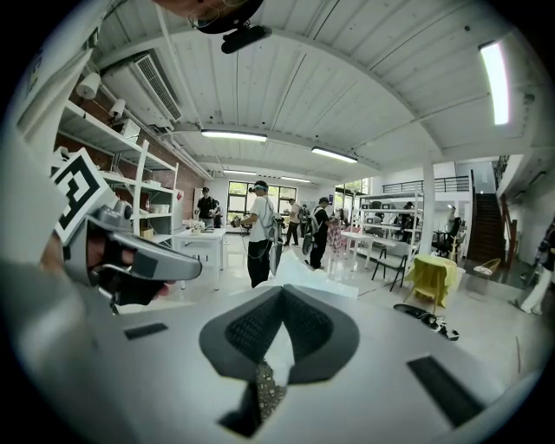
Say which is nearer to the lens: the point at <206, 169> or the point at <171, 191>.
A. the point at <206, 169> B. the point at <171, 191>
B.
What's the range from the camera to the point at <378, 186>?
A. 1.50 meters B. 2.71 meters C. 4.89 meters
C.
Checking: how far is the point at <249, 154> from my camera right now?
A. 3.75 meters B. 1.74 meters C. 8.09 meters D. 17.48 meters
A.
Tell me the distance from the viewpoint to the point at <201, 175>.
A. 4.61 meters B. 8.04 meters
A.
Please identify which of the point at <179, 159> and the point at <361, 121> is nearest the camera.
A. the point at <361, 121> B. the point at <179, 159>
A.
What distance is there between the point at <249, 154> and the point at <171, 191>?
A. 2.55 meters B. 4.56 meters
A.
